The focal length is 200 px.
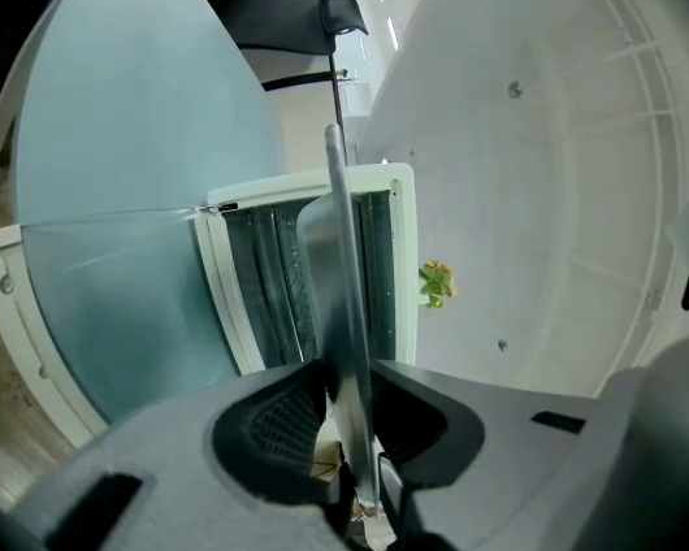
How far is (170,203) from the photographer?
0.543 feet

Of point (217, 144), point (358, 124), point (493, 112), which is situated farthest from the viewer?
point (358, 124)

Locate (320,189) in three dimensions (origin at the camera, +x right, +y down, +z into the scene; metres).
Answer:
(-0.027, -0.097, 0.207)

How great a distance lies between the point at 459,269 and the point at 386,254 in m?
4.31

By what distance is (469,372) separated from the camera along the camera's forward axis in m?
3.41

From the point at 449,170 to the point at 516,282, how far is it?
2.44m

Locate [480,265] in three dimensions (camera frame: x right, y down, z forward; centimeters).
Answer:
(253.1, -15.6, 324.3)

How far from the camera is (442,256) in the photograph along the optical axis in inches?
170.92

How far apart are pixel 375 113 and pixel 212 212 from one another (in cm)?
516.7

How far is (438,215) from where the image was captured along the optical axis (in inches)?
162.29

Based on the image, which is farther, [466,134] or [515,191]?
[466,134]

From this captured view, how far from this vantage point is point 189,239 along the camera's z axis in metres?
0.20

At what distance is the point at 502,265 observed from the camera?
2.73 metres

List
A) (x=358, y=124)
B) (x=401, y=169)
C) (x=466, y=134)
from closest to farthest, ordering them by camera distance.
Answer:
(x=401, y=169), (x=466, y=134), (x=358, y=124)

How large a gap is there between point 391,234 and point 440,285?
20.4 centimetres

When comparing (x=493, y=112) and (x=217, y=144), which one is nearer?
(x=217, y=144)

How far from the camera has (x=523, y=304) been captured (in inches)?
93.78

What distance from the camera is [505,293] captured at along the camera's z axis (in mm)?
2733

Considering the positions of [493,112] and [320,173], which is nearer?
[320,173]

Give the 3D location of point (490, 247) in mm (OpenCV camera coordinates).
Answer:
(2536, -456, 2930)

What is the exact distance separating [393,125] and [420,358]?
545.3 centimetres

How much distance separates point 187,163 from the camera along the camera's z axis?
18.6 centimetres

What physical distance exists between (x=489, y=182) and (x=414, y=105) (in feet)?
6.82
